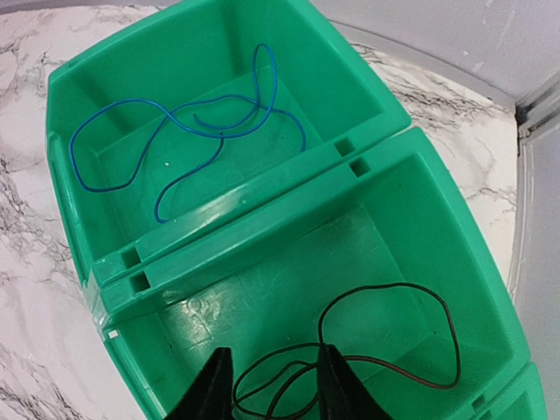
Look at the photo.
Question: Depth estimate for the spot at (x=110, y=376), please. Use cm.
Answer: 15.9 centimeters

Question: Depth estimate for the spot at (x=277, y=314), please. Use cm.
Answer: 16.9 centimeters

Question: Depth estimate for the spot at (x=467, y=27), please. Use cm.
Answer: 18.8 centimeters

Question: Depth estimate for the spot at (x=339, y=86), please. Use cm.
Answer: 13.6 centimeters

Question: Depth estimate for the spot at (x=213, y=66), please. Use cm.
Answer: 17.9 centimeters

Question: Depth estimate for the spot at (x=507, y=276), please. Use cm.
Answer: 17.6 centimeters

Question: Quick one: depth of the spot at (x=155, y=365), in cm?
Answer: 13.3 centimeters

